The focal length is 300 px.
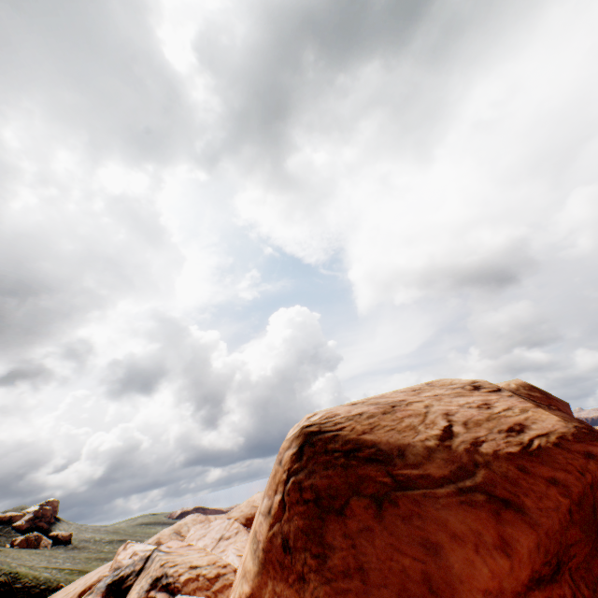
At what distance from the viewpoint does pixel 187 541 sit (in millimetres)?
21438

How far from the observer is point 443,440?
770 cm

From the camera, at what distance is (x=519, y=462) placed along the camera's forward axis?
6.86m

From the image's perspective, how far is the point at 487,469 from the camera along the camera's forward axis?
22.3 feet

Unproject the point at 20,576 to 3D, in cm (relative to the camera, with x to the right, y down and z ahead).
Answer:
(-2912, 2902, 3122)

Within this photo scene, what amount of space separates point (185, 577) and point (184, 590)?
0.52m

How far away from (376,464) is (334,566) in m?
2.19

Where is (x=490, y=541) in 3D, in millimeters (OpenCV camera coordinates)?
(3665, 4650, 5734)

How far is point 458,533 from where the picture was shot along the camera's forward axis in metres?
5.81

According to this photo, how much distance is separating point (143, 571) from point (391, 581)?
16.4 m

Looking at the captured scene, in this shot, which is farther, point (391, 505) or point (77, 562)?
point (77, 562)

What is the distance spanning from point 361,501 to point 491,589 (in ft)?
8.37

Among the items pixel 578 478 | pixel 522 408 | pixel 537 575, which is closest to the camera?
pixel 537 575

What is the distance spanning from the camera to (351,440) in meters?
7.94

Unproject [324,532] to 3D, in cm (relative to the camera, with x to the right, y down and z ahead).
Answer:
(58, 523, 671)

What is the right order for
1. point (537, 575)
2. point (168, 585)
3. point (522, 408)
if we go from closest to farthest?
point (537, 575) < point (522, 408) < point (168, 585)

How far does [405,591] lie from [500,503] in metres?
2.56

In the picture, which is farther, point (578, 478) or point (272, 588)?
point (272, 588)

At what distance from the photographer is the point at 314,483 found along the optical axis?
736 centimetres

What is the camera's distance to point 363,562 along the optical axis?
20.1 feet

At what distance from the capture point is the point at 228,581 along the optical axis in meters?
14.4

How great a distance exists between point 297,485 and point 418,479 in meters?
2.88

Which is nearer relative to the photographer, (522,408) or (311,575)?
(311,575)
